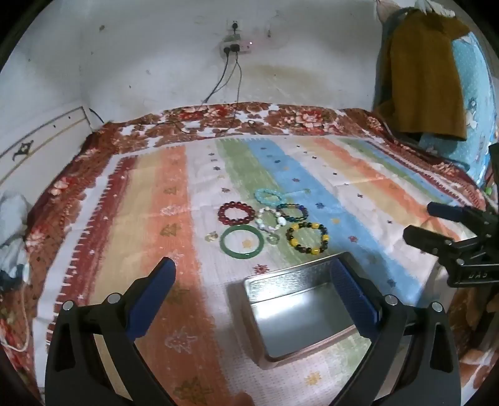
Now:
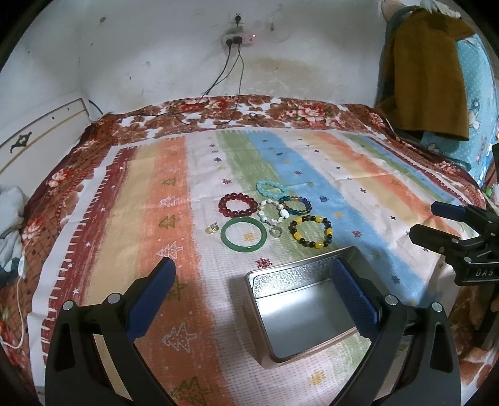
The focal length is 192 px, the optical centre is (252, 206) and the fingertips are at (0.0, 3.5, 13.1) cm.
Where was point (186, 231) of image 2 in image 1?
[187, 239]
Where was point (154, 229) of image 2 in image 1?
[156, 237]
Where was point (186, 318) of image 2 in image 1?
[188, 322]
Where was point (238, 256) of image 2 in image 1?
[237, 263]
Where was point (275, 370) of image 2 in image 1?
[272, 370]
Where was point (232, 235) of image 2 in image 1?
[230, 243]
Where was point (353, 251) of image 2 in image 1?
[348, 256]
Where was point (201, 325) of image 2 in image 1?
[202, 328]
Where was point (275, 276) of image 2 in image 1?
[271, 281]
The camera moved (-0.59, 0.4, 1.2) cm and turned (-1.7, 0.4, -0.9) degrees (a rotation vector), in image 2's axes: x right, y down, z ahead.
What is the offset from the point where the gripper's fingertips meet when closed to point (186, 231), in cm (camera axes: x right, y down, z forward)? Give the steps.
Match in image 1: (187, 239)
Lens distortion: small
Corrected for the turn = (187, 239) rotated by (1.7, -0.4, 0.9) degrees = (185, 232)
Parallax in x = 185 - 186 = -1 px, too small to triangulate
Depth ≈ 30.7 cm
Right of the camera ≈ -11.1 cm
Down from the camera ≈ 4.3 cm
Offset = (right, down, depth) - fingertips = (-11.1, 4.3, 30.7) - (0.0, 3.5, 13.1) = (-11.1, 0.8, 17.6) cm
Is that point where the fingertips would close? no
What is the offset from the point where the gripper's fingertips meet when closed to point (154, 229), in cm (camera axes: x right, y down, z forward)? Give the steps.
Match in image 1: (156, 237)
Lens distortion: too large to triangulate
Depth ≈ 30.3 cm
Right of the camera ≈ -17.2 cm
Down from the camera ≈ 4.1 cm
Offset = (right, down, depth) - fingertips = (-17.2, 4.1, 30.3) - (0.0, 3.5, 13.1) = (-17.2, 0.6, 17.2) cm
Is that point where the fingertips would close? no
